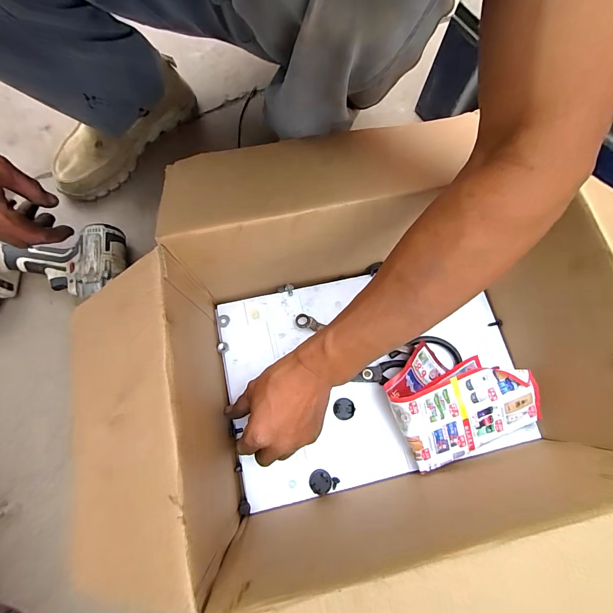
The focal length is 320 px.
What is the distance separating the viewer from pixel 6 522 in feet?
1.318

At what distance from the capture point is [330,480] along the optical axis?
14.98 inches

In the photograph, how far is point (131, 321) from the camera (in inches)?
10.76

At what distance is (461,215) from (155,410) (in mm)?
267

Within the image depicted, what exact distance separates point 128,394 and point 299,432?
0.163 meters

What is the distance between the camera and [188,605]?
0.678 ft

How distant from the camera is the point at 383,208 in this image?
0.994 ft

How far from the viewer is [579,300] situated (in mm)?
313

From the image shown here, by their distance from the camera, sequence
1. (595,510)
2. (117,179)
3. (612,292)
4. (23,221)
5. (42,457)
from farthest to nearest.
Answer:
(117,179)
(42,457)
(23,221)
(612,292)
(595,510)

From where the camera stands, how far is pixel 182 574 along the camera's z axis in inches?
8.31

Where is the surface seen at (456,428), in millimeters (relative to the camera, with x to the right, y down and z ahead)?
(171, 139, 362)

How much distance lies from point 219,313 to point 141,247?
0.189m

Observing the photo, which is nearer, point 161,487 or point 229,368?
point 161,487

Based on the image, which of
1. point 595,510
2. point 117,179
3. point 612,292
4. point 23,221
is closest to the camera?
point 595,510

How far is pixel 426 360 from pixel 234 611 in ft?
1.026

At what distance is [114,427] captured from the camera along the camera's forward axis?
0.266 meters

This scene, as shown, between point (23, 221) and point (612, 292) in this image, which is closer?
point (612, 292)

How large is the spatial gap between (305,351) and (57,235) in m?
0.332

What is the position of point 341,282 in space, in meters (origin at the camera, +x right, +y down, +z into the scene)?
(0.051, -0.035, 0.454)

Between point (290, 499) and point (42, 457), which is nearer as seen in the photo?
point (290, 499)

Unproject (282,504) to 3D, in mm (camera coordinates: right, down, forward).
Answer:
(-29, 235, 378)

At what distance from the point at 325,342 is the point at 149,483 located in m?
0.178

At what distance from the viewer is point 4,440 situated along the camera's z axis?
1.402ft
